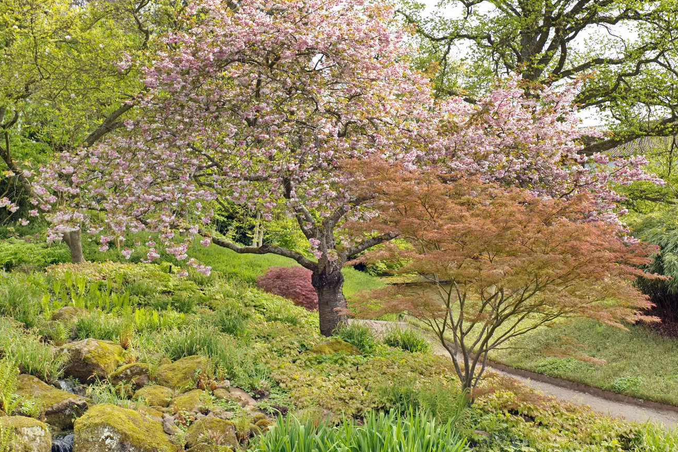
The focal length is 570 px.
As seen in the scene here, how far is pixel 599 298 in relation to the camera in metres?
6.15

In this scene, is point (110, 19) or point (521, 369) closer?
point (521, 369)

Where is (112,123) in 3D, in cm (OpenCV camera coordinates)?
(-491, -222, 1246)

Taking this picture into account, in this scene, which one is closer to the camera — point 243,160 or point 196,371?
point 196,371

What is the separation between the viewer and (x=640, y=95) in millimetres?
12687

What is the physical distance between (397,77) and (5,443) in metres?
7.02

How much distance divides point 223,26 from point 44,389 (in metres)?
5.24

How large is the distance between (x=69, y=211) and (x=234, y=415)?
4.39 meters

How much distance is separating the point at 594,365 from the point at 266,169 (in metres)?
6.76

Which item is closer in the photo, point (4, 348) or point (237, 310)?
point (4, 348)

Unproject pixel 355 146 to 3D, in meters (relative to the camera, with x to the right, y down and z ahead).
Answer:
(0.26, -1.22, 8.85)

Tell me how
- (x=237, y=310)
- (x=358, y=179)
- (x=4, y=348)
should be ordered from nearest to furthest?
1. (x=4, y=348)
2. (x=358, y=179)
3. (x=237, y=310)

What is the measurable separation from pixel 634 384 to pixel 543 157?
3.98 meters

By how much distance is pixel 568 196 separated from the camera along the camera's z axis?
976 cm

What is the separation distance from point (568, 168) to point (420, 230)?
462 cm

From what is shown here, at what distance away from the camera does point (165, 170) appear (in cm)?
875

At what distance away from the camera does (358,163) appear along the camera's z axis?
294 inches

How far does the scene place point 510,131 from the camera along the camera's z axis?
366 inches

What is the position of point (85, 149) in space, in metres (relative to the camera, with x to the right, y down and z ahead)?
(-3.98, -1.20, 9.02)

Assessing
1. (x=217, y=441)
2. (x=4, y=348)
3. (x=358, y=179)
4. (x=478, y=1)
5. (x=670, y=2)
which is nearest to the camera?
(x=217, y=441)

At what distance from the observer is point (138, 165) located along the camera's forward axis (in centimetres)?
882

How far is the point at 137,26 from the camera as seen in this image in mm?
13293

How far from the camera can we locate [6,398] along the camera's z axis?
5.15 meters
